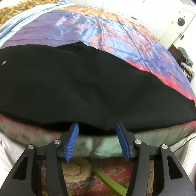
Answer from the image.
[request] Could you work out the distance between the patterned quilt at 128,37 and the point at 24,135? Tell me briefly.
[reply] About 60.6 cm.
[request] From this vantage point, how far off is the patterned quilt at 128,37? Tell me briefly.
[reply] Depth: 43.5 cm.
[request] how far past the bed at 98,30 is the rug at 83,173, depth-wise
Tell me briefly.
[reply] 7.6 cm.
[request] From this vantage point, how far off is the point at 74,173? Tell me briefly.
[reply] Approximately 43.8 cm.
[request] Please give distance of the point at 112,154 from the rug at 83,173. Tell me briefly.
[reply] 49.2 cm
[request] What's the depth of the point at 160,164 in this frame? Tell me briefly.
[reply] Its depth is about 4.6 cm.
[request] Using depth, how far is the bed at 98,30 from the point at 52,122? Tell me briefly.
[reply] Somewhere around 46.1 cm.
